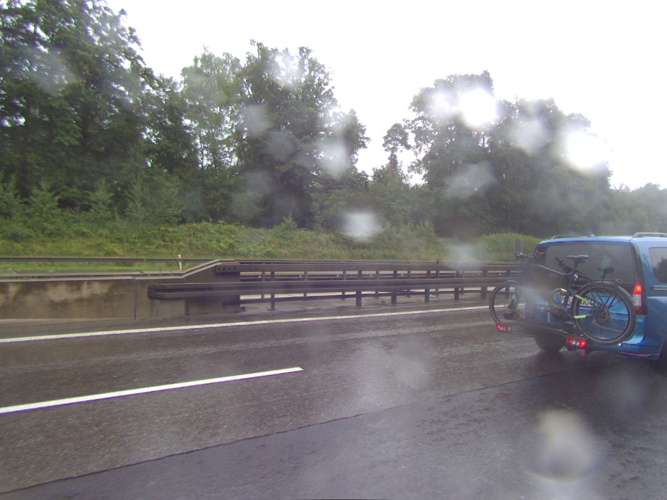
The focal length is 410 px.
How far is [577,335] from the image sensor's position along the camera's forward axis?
4.69 meters

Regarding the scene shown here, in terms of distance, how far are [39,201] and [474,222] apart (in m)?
51.2

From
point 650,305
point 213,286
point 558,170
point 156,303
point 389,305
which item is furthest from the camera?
point 558,170

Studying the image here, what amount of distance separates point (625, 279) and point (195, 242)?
34.0 meters

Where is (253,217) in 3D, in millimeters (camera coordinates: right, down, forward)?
(-9722, -3843, 50566)

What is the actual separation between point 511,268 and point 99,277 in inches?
309

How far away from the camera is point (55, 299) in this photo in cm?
813

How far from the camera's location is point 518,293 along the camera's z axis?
5.49 m

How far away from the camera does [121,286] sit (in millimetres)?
8680

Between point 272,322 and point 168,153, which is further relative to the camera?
point 168,153

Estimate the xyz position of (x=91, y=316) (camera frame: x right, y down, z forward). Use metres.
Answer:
(-4.87, 1.28, 8.43)

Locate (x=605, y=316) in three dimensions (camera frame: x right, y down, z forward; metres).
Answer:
(3.08, 0.73, 4.54)

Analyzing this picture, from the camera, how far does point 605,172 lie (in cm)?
7718

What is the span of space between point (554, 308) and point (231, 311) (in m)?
7.14

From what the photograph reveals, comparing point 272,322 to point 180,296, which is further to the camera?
point 272,322

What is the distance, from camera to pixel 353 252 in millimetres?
42112

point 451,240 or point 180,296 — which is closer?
point 180,296

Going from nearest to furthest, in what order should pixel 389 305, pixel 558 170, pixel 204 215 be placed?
pixel 389 305 < pixel 204 215 < pixel 558 170

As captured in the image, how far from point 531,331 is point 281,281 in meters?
6.63

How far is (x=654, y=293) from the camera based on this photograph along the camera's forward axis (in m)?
4.87

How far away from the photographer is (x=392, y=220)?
56000 millimetres

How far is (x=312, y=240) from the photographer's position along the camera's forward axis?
4128cm

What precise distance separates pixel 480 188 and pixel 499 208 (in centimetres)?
1073
